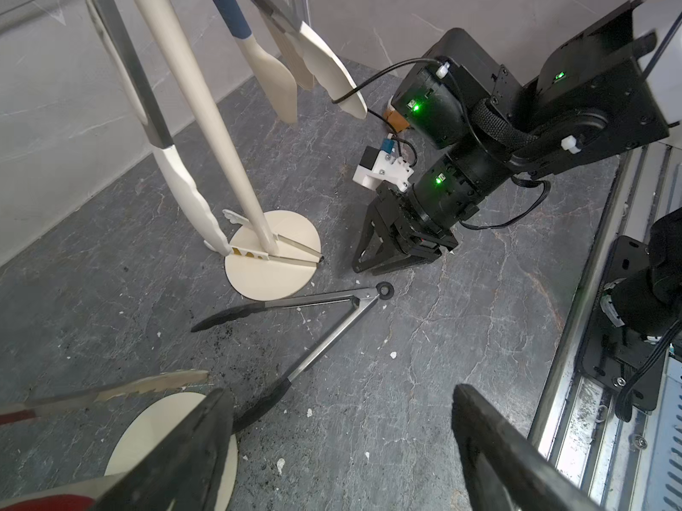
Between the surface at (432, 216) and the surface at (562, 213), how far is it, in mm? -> About 276 mm.
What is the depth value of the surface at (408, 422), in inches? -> Roughly 12.3 in from the viewpoint.
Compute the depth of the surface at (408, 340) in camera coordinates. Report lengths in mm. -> I'd estimate 350 mm.
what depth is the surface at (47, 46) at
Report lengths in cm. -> Roughly 39.5 cm from the viewpoint.
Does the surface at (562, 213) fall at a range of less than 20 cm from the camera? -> Nope.
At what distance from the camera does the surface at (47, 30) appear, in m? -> The camera is 0.387 m from the surface at (47, 30).
